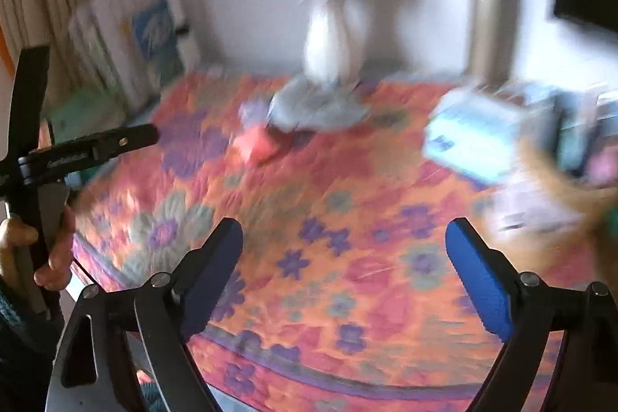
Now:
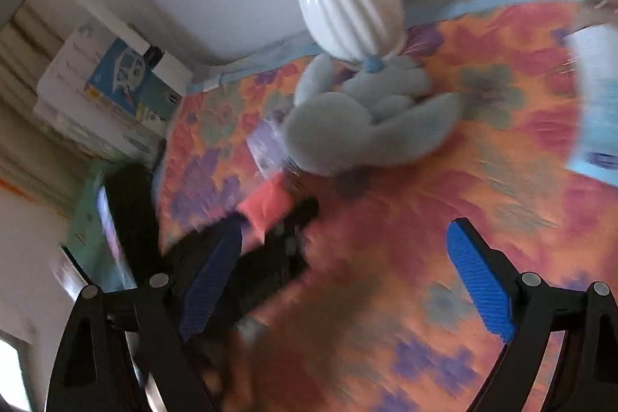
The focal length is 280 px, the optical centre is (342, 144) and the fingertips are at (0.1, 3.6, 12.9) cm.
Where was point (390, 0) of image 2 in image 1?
[357, 59]
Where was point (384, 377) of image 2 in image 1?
[291, 241]
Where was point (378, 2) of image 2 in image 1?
[350, 55]
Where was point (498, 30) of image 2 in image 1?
[412, 92]
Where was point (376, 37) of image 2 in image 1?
[340, 75]
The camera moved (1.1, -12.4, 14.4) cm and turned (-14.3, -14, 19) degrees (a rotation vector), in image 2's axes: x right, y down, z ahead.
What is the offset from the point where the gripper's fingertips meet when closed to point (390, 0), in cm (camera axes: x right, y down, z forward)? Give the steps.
In image 1: (357, 59)
Lens distortion: too large to triangulate
Estimated depth ~ 22.7 cm
Right of the camera ~ 4.4 cm
Down from the camera ~ -13.1 cm
Offset = (right, down, depth) - fingertips = (4.4, -13.1, 22.7) - (0.1, 3.6, 12.9) = (4.3, -16.7, 9.8) cm
Is that point where the fingertips would close? no
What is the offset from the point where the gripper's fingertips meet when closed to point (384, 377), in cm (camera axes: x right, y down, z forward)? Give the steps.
In image 1: (291, 241)
Lens distortion: too large to triangulate
Estimated depth ~ 13.4 cm
Right of the camera ~ 2.8 cm
Down from the camera ~ 15.2 cm
Offset = (right, down, depth) - fingertips = (2.8, 15.2, 13.4) - (0.1, 3.6, 12.9) = (2.7, 11.6, 0.5) cm
Is that point where the fingertips would close? no
